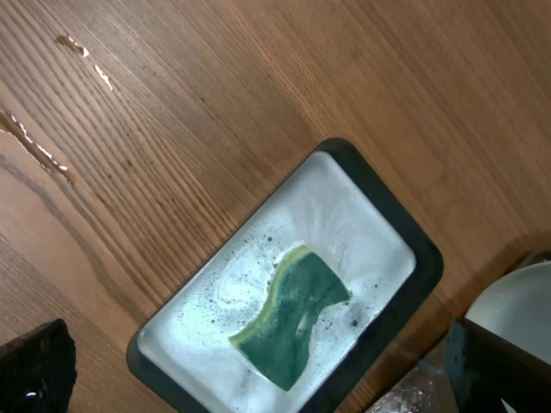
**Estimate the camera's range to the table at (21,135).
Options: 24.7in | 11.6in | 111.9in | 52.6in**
11.6in

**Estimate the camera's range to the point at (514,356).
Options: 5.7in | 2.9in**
2.9in

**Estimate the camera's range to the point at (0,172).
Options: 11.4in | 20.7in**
11.4in

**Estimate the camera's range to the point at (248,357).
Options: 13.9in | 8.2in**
13.9in

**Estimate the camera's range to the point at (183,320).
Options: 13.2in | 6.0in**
13.2in

